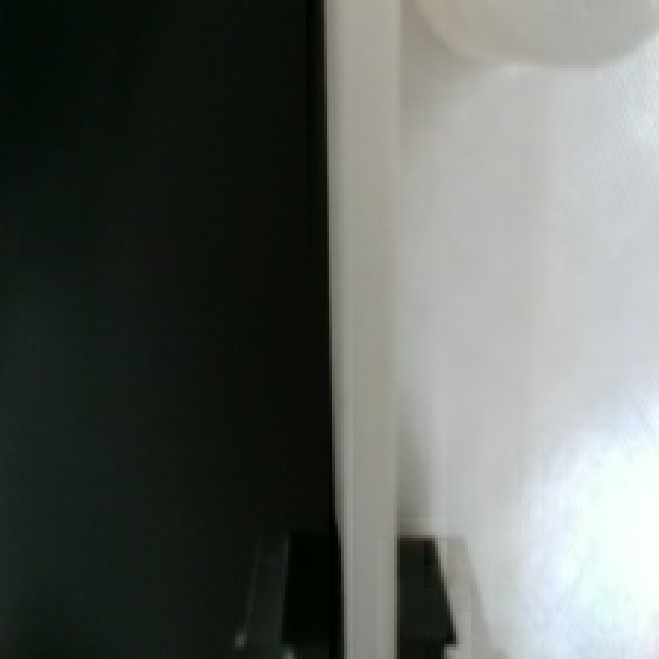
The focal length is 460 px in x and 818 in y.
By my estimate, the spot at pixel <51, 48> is 101 mm from the camera.
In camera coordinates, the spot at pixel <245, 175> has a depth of 108 mm.
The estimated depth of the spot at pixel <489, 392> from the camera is 117 mm.
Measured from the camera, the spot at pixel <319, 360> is 115 mm away.
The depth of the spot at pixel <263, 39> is 104 mm.
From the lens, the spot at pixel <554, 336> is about 115 mm away.
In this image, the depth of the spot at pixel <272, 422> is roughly 116 mm.
